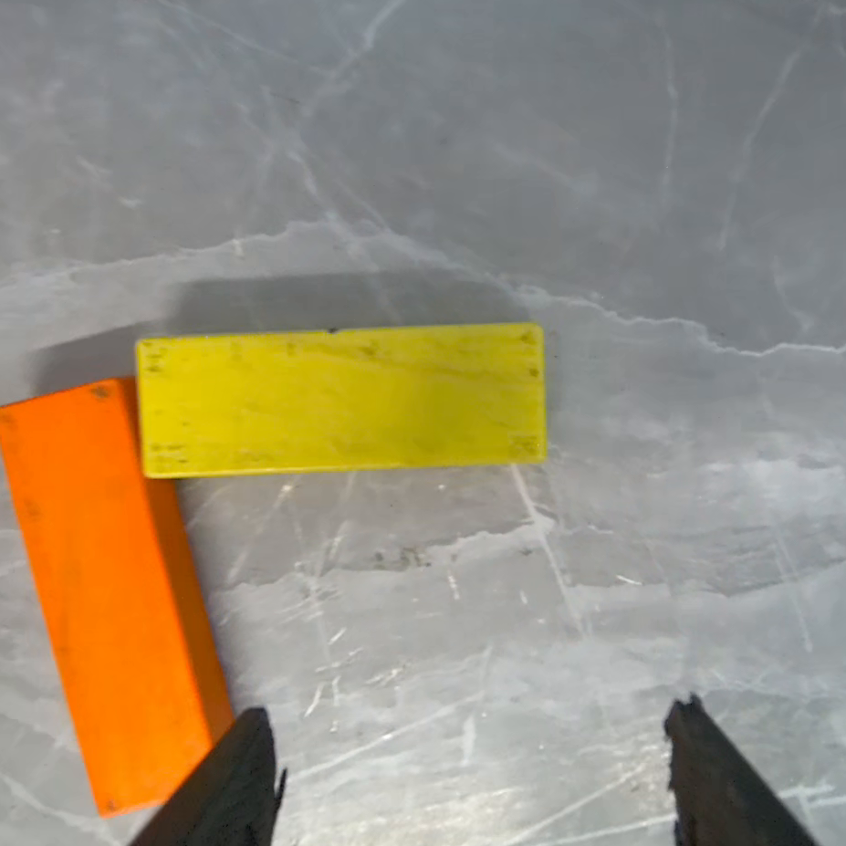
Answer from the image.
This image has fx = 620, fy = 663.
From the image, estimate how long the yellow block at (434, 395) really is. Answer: 8.9 centimeters.
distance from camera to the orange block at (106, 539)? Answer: 13.7 centimeters.
